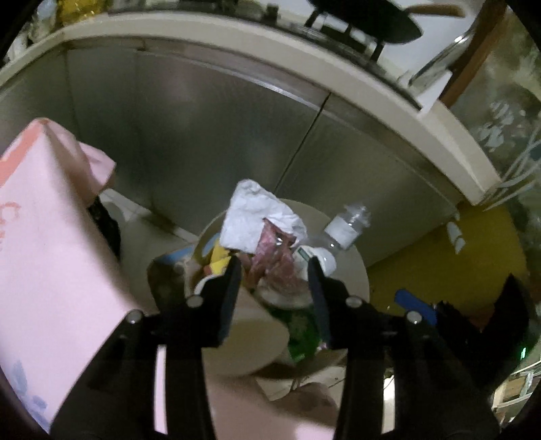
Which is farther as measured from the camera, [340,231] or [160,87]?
[160,87]

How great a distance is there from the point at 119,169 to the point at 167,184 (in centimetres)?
22.9

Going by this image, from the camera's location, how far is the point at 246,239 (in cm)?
23.0

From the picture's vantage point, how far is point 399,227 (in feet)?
1.374

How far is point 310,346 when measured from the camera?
0.177 meters

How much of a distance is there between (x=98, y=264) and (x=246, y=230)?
158 mm

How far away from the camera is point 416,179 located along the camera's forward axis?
314mm

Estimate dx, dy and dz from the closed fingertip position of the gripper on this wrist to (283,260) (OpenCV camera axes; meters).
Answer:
(0.011, 0.015, 0.091)

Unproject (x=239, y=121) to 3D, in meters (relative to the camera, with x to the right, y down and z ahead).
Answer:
(-0.059, -0.161, 0.334)

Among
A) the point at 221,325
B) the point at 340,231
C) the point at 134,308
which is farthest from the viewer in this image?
the point at 340,231

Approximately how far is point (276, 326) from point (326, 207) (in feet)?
1.085

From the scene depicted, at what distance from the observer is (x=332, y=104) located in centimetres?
27.1

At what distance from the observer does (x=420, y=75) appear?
1.052 ft

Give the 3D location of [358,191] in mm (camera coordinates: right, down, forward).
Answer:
(165, -44, 378)

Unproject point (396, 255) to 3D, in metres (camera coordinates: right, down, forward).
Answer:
(0.348, 0.116, 0.510)

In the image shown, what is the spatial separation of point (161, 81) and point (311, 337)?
467 millimetres

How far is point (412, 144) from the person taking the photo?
0.851 feet

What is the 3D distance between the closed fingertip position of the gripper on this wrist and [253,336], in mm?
58

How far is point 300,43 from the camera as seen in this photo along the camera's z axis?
0.218 m

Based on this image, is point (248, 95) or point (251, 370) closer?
point (251, 370)

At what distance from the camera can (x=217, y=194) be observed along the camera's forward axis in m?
0.514

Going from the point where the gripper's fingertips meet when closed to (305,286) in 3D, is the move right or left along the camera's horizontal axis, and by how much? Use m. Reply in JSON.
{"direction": "right", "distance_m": 0.033}

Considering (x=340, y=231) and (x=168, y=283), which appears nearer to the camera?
(x=340, y=231)

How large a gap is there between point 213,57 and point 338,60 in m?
0.190

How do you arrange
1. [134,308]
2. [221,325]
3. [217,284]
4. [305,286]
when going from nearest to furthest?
[221,325] < [217,284] < [134,308] < [305,286]

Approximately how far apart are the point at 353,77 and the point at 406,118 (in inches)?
3.82

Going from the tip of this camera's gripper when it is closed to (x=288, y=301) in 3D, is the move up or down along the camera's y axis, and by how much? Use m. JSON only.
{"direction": "down", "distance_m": 0.044}
